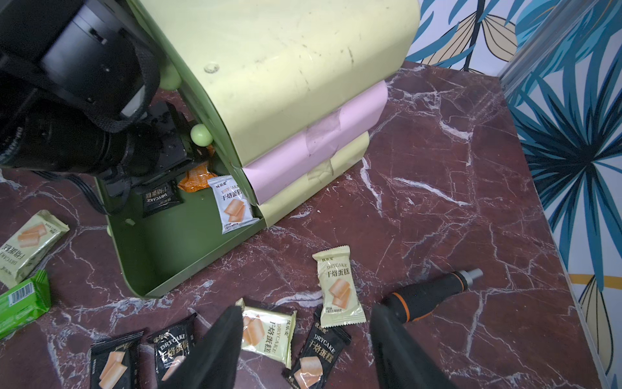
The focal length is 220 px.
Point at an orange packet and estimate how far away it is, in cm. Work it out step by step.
Location: (197, 176)
Edges: (180, 188), (211, 172)
Apparent span = √((211 - 180)² + (188 - 172)²) = 35 px
Physical span ≈ 5.0 cm
Distance from the camera = focal length · physical span / apparent span = 220 · 5.0 / 35 = 31.4 cm
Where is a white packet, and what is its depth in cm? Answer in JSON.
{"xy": [234, 207], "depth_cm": 31.6}
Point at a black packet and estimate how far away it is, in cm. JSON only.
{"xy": [113, 353], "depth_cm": 24.4}
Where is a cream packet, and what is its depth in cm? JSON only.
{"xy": [342, 311], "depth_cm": 26.8}
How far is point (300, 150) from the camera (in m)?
0.220
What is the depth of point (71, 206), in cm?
32.7
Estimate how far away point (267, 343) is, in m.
0.252
